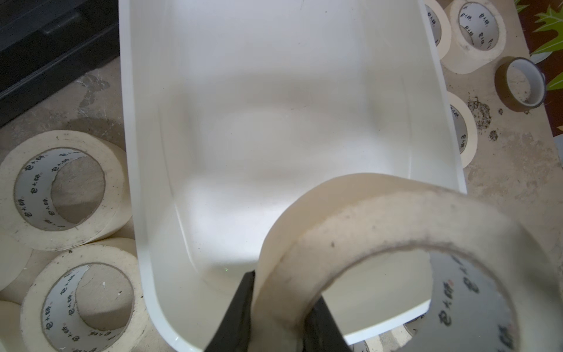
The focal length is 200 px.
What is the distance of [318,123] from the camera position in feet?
0.958

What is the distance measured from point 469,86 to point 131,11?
1.669ft

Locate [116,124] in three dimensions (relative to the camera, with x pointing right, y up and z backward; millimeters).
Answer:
(-207, 58, -251)

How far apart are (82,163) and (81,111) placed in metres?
0.062

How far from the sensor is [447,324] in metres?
0.090

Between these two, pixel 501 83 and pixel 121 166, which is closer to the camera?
pixel 121 166

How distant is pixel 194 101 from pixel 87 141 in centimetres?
12.2

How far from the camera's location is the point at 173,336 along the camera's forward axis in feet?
0.499

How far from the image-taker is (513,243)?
64 millimetres

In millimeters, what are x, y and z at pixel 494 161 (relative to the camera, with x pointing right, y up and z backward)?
(373, 19, -342)

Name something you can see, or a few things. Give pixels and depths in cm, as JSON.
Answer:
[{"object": "cream art tape roll", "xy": [380, 219], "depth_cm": 6.2}]

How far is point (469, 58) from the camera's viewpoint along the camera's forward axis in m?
0.321

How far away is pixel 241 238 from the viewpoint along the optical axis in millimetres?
254

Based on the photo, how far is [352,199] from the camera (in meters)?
0.065

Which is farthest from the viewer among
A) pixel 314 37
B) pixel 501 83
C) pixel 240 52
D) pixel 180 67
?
pixel 501 83

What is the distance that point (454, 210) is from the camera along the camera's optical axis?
6.2 cm

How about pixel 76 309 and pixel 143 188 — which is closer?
pixel 143 188

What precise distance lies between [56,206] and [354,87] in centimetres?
41.9
